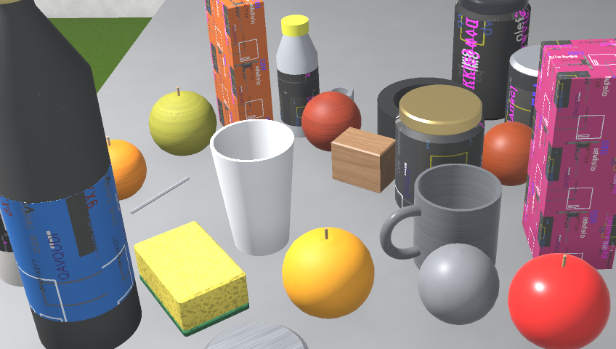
Q: What's the difference between how far the block at (363,159) is and how far the box at (574,153) is from the camera?
A: 2.2 inches
B: 3.8 inches
C: 6.8 inches
A: C
Q: Of the two, the spot at (378,6) and the spot at (104,272), which one is farther back?
A: the spot at (378,6)
B: the spot at (104,272)
A: A
Q: Checking: how far is the ball at (458,283) from my camera right now?
A: 40.2 inches
B: 26.3 inches
A: B
Q: From where this photo was taken, how far away is the spot at (502,165)?
A: 93.9 inches
B: 33.0 inches
C: 19.6 inches
D: 55.7 inches
A: B
Q: How far away from the viewer does the spot at (83,83) sit?
A: 23.5 inches
B: 45.2 inches
A: A
Q: Give the 3D distance separating the ball at (458,283) and the spot at (234,170).
A: 4.7 inches
B: 8.5 inches
A: B
Q: Find the distance between the spot at (60,110) and the camera.
A: 77.6 inches
B: 142.6 inches
C: 23.0 inches
D: 42.2 inches
A: C
